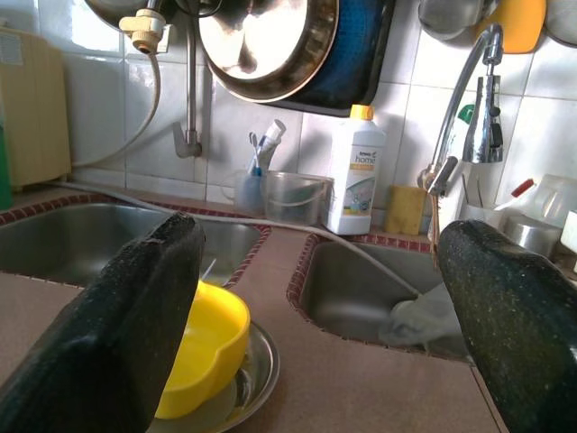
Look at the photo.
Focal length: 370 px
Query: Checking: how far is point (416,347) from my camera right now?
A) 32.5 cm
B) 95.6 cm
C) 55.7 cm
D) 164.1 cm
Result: C
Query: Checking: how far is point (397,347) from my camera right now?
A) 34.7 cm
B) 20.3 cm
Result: A
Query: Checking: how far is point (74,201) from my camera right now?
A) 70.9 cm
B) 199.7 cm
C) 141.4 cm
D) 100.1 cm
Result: A
